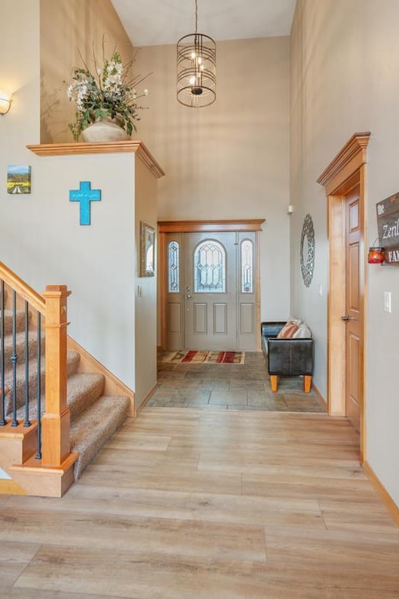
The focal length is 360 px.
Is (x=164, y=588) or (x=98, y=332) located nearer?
(x=164, y=588)

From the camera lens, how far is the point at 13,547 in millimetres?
1894

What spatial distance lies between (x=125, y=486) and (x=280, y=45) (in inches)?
273

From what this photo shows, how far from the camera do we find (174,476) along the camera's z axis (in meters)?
2.48

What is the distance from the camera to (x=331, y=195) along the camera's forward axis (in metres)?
3.32

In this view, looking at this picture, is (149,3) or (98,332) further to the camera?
(149,3)

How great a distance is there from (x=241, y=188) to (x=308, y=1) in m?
2.77

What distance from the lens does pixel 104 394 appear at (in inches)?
136

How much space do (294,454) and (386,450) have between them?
2.48ft

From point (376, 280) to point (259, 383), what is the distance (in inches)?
97.3

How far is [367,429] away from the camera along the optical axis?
2.50 m

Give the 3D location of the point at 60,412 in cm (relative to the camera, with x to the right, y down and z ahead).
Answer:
(-86, 69, 228)

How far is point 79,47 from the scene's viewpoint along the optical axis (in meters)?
4.22

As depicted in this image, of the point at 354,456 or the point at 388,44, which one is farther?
the point at 354,456

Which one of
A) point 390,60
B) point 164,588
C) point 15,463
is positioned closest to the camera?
point 164,588

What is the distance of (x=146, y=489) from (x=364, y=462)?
1490 millimetres

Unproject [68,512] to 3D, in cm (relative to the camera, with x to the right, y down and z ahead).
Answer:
(-75, 121, 214)

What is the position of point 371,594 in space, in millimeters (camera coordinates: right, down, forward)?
(734, 1248, 1590)

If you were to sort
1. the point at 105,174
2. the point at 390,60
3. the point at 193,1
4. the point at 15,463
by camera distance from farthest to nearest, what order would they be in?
the point at 193,1, the point at 105,174, the point at 15,463, the point at 390,60

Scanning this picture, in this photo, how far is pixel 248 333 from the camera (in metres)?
6.47

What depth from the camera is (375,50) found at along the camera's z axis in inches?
85.3

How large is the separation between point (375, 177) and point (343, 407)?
2205 mm

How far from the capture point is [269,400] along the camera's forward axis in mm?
3855
